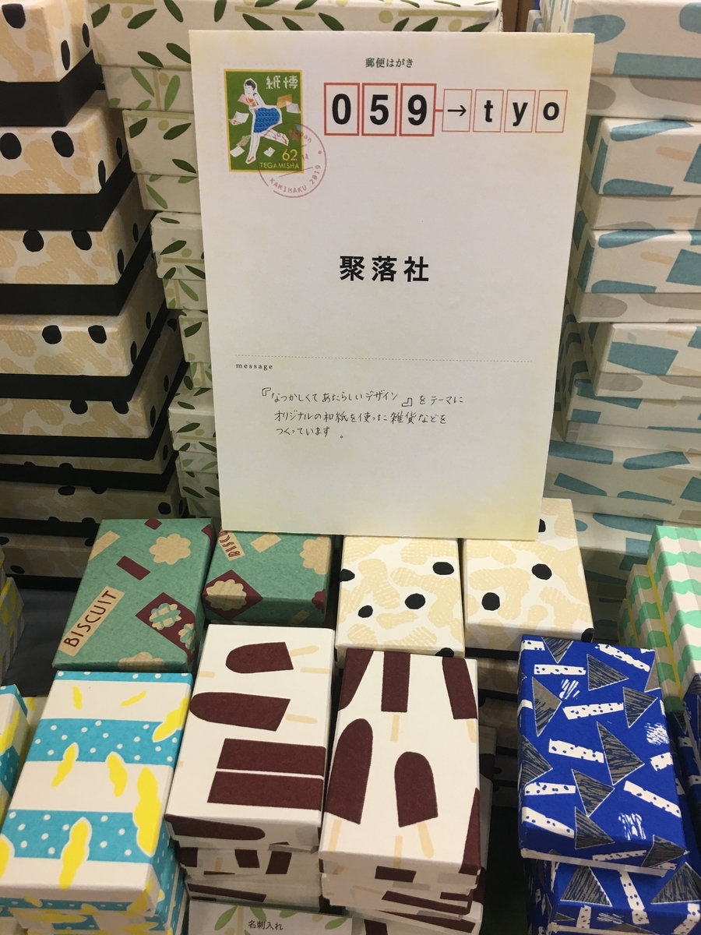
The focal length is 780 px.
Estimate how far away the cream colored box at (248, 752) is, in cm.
38.4
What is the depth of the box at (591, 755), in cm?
38.1
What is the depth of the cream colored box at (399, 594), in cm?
45.5
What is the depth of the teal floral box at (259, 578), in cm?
48.0
